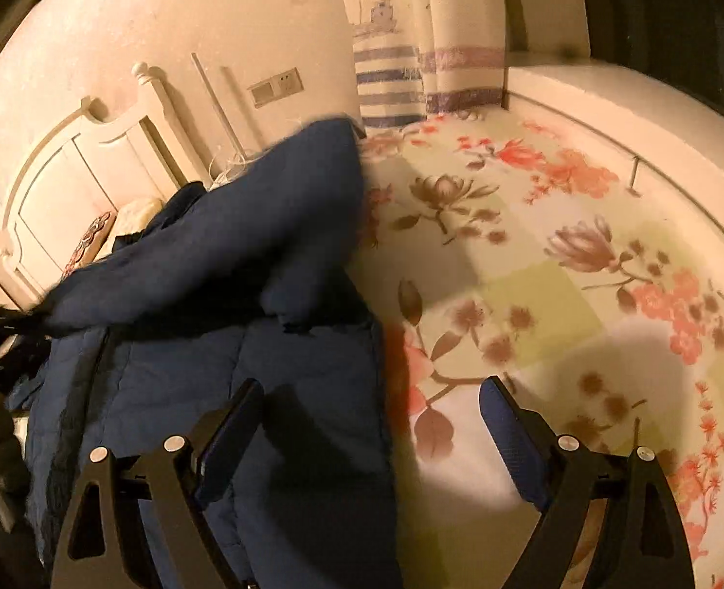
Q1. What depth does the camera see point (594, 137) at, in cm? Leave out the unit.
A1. 19.2

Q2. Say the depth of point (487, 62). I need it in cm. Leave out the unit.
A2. 25.9

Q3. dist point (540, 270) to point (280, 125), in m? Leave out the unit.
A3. 1.026

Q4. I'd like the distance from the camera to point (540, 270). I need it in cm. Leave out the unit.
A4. 15.5

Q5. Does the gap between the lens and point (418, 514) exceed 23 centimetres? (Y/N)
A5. N

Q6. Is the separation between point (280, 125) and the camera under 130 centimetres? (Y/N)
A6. Y

